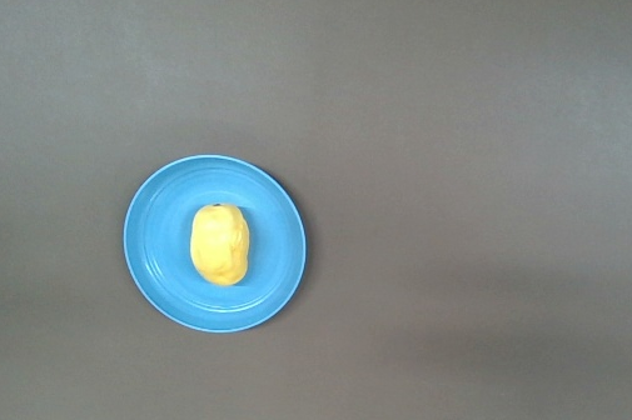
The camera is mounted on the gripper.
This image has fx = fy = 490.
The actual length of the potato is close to 3.4 inches.
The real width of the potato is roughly 2.3 inches.
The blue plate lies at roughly 21.6 inches from the camera.
